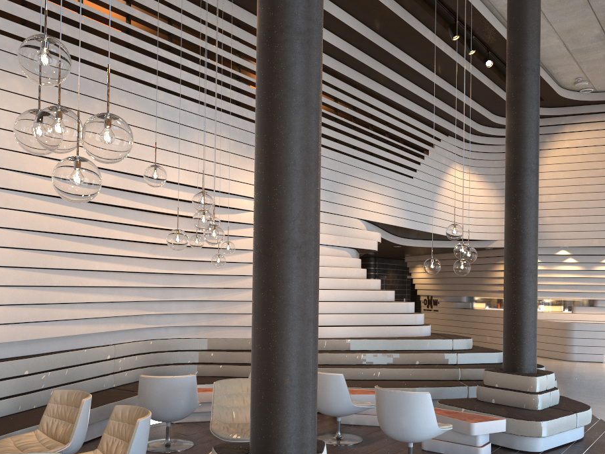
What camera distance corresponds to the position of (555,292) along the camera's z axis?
572 inches

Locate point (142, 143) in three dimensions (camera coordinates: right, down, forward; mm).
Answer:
(-1808, -939, 6738)

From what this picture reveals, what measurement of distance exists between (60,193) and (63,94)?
14.3ft

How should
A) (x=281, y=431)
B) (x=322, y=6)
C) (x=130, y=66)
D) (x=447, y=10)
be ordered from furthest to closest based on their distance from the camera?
(x=447, y=10), (x=130, y=66), (x=322, y=6), (x=281, y=431)

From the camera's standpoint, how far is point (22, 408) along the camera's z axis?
563 cm

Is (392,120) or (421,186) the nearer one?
(392,120)

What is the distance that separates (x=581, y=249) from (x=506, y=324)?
8.46m

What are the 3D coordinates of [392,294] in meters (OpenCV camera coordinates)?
(1.46, 1.09, 9.38)

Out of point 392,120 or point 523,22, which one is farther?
point 392,120

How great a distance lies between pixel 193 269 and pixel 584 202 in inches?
395

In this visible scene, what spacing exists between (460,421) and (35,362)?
4297 millimetres

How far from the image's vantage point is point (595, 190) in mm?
13629

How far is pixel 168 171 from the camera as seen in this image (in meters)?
7.01

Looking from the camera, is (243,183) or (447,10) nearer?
(243,183)

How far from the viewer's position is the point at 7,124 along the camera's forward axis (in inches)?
218

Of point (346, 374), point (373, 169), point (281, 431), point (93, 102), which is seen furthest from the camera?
point (373, 169)

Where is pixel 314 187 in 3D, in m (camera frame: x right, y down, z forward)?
(0.07, -0.21, 3.23)

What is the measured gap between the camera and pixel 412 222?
475 inches

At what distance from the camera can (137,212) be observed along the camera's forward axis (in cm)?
685

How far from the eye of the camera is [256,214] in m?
3.24

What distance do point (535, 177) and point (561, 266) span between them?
8.49 meters

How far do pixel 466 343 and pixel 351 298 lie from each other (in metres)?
1.87

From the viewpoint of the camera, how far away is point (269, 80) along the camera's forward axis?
3.24 metres
